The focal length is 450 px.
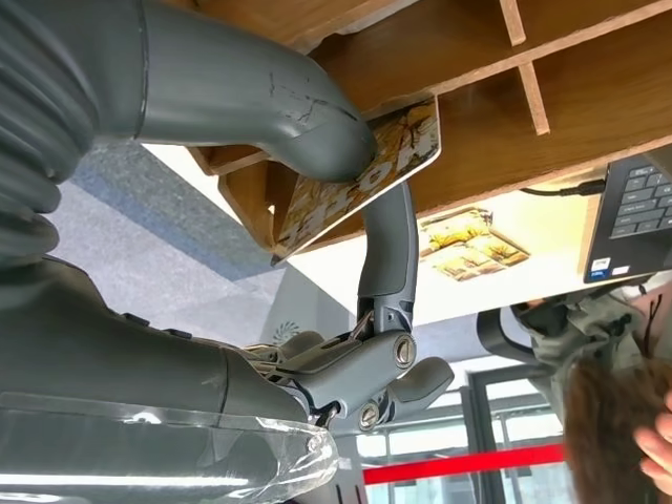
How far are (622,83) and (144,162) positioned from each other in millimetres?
1461

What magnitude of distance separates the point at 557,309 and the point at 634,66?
73.9 cm

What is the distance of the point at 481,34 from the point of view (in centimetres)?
12.4

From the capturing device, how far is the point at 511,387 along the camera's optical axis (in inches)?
130.88

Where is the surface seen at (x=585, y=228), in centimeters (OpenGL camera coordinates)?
(23.4, 2.2, -40.7)

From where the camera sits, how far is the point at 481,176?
0.466 feet

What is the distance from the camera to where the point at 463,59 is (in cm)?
12.3

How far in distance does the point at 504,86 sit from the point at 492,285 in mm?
384

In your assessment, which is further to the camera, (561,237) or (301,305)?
(301,305)

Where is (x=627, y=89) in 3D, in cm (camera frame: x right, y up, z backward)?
(8.7, 4.8, -12.8)

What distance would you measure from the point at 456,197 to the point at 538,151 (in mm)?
28

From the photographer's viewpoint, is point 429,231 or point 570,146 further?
point 429,231

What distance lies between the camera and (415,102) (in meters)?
0.13

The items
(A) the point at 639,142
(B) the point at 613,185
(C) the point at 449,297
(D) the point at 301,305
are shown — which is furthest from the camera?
(D) the point at 301,305

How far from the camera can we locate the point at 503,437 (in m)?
3.22

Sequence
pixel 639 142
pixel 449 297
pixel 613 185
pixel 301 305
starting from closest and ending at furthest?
pixel 639 142 → pixel 613 185 → pixel 449 297 → pixel 301 305

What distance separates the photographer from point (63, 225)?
5.431ft

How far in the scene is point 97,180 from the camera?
1.47 metres

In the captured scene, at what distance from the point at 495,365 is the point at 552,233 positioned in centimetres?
318.6

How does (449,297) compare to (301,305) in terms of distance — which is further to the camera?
(301,305)

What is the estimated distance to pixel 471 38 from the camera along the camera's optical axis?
0.12 metres

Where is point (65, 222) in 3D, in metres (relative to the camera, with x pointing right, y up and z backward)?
(-0.938, 0.104, -1.640)

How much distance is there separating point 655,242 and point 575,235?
0.07 meters
